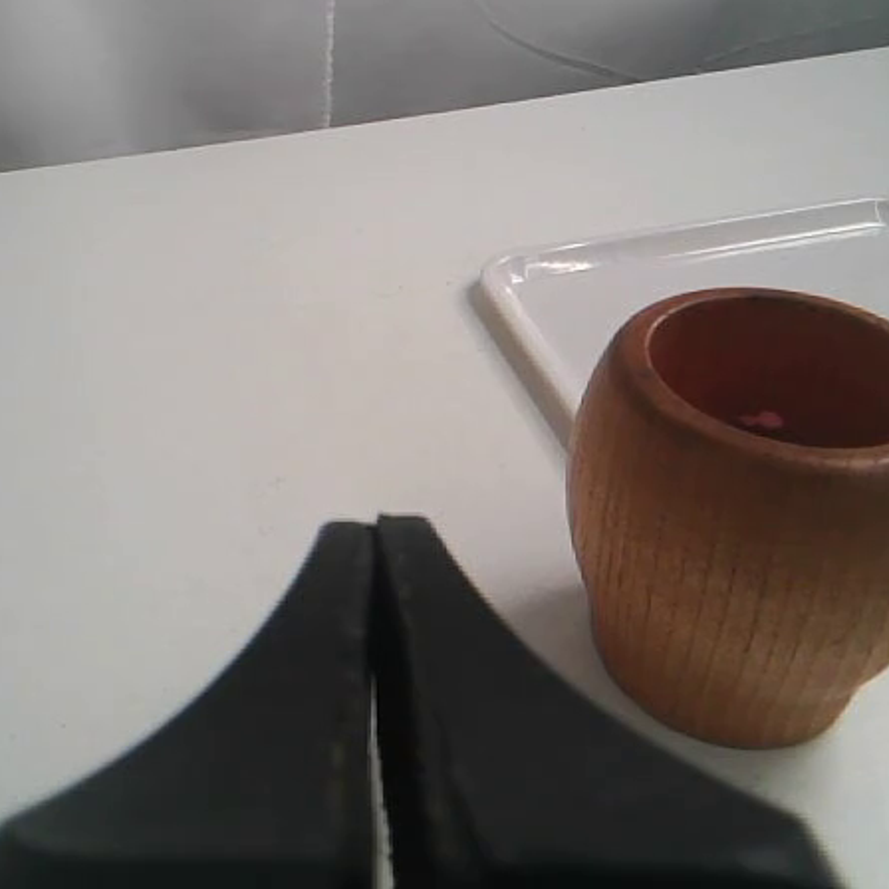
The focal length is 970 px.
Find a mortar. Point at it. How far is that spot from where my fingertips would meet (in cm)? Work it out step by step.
Where the fingertips would meet: pixel (377, 629), depth ~ 12.0 cm
Mortar: pixel (776, 507), depth ~ 21.9 cm
Ahead = object depth - fingertip depth = 21.9 - 12.0 = 9.9 cm
Right of the fingertips ~ 9.1 cm
Down from the fingertips ~ -0.1 cm
Total distance = sqrt(ahead**2 + right**2 + down**2) = sqrt(9.9**2 + 9.1**2 + (-0.1)**2) = 13.4 cm
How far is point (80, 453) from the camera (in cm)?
41.8
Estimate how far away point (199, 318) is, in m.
0.483
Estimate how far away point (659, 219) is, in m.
0.520
